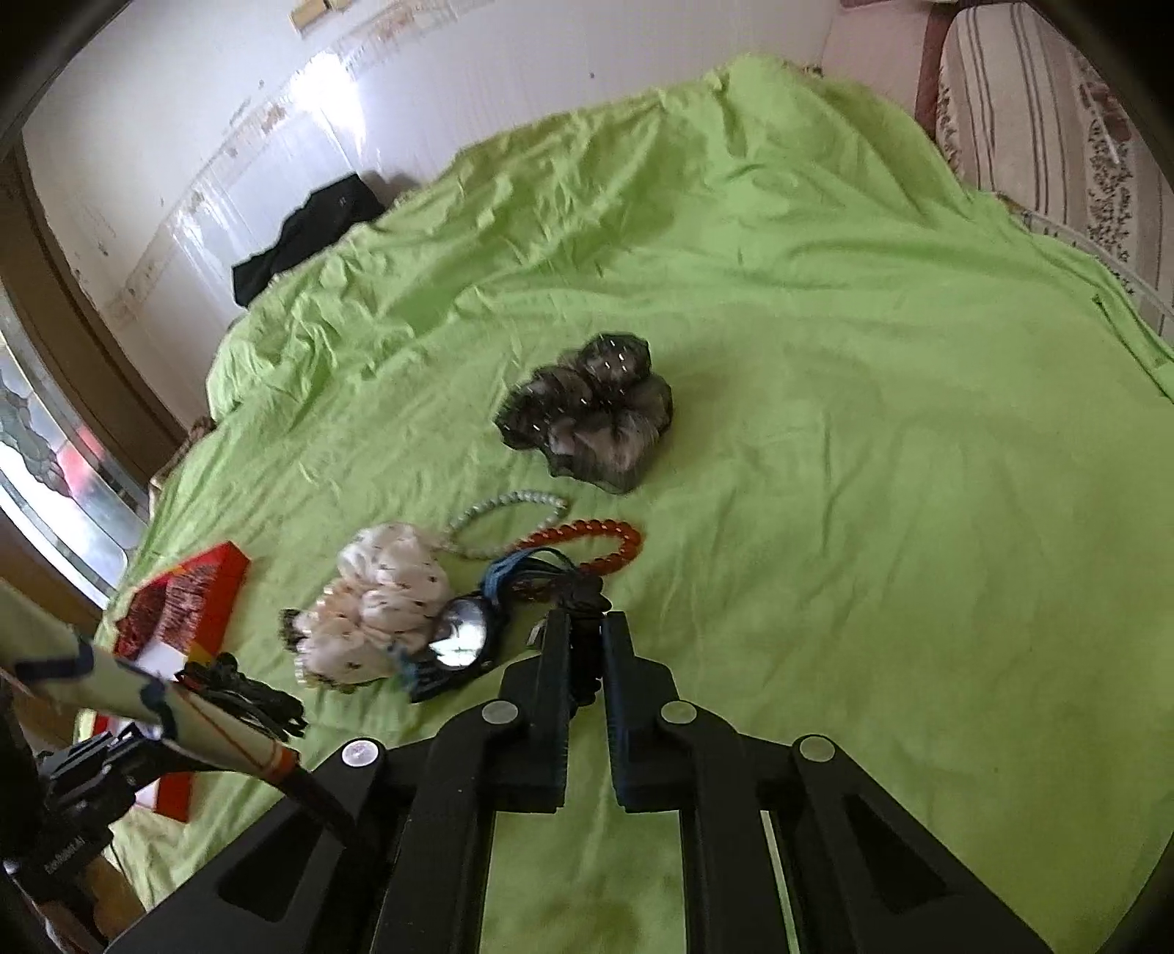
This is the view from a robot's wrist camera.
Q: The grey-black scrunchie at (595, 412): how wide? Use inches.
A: Somewhere near 3.0 inches.
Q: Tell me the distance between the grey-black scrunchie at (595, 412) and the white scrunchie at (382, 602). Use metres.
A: Somewhere around 0.144 metres.
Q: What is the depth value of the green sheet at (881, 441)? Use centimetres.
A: 17.9 centimetres or so.
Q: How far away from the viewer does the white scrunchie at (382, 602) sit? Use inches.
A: Estimated at 7.9 inches.
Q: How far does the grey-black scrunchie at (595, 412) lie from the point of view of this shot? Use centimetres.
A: I'd say 22.9 centimetres.
